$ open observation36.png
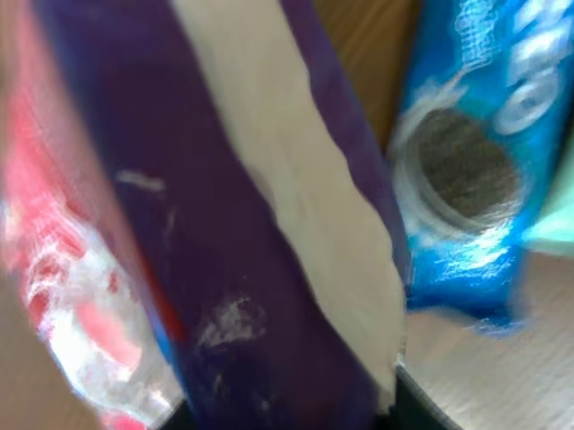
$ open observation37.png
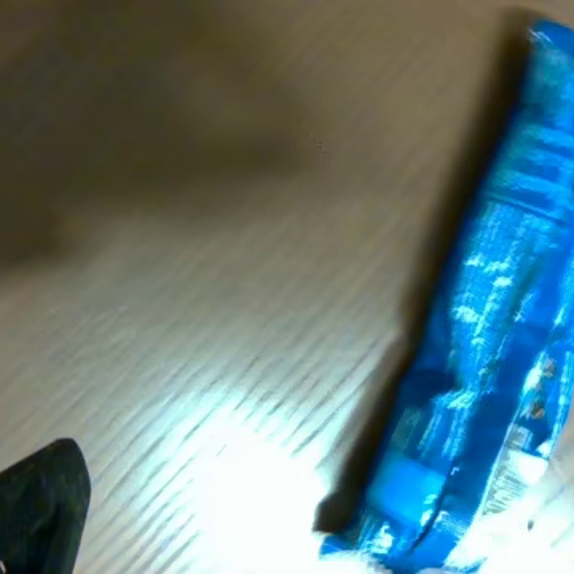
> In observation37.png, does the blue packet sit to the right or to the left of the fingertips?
right
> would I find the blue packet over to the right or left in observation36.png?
right
